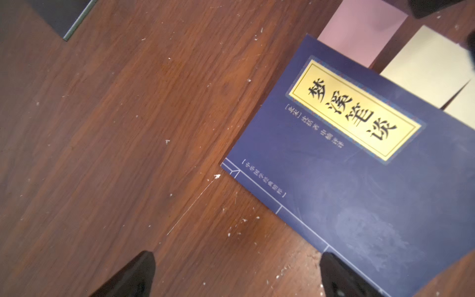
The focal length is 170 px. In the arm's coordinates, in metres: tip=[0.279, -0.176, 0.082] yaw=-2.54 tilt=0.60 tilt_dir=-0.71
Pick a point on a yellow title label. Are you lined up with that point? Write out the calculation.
Yellow title label: at (375, 125)
Where the gripper would land, going straight down: (249, 219)
Gap right in the image ≈ 0.108 m
Gap up in the image ≈ 0.078 m
Image right, in the arm's axes = (cos(yaw), sin(yaw)) = (cos(-2.54), sin(-2.54)) = (-0.824, -0.566)
Image up, in the arm's axes = (-sin(yaw), cos(yaw)) = (0.566, -0.824)
Move = gap right × image right + gap up × image up = 0.108 × (-0.824, -0.566) + 0.078 × (0.566, -0.824) = (-0.045, -0.125) m
New position = tip + move = (0.279, -0.176) + (-0.045, -0.125) = (0.234, -0.301) m
Length of the move = √((-0.045)² + (-0.125)²) = 0.133 m
Lined up (within 0.02 m)? 0.133 ≥ 0.02, so no
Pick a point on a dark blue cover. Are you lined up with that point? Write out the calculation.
Dark blue cover: at (390, 214)
Where the gripper would land, going straight down: (249, 219)
Gap right in the image ≈ 0.118 m
Gap up in the image ≈ 0.009 m
Image right, in the arm's axes = (cos(yaw), sin(yaw)) = (cos(-2.54), sin(-2.54)) = (-0.824, -0.566)
Image up, in the arm's axes = (-sin(yaw), cos(yaw)) = (0.566, -0.824)
Move = gap right × image right + gap up × image up = 0.118 × (-0.824, -0.566) + 0.009 × (0.566, -0.824) = (-0.092, -0.074) m
New position = tip + move = (0.279, -0.176) + (-0.092, -0.074) = (0.187, -0.250) m
Length of the move = √((-0.092)² + (-0.074)²) = 0.118 m
Lined up (within 0.02 m)? 0.118 ≥ 0.02, so no
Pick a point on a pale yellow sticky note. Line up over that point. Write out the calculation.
Pale yellow sticky note: at (431, 67)
Where the gripper would land, going straight down: (249, 219)
Gap right in the image ≈ 0.164 m
Gap up in the image ≈ 0.128 m
Image right, in the arm's axes = (cos(yaw), sin(yaw)) = (cos(-2.54), sin(-2.54)) = (-0.824, -0.566)
Image up, in the arm's axes = (-sin(yaw), cos(yaw)) = (0.566, -0.824)
Move = gap right × image right + gap up × image up = 0.164 × (-0.824, -0.566) + 0.128 × (0.566, -0.824) = (-0.063, -0.198) m
New position = tip + move = (0.279, -0.176) + (-0.063, -0.198) = (0.216, -0.374) m
Length of the move = √((-0.063)² + (-0.198)²) = 0.208 m
Lined up before moving (within 0.02 m)? 0.208 ≥ 0.02, so no
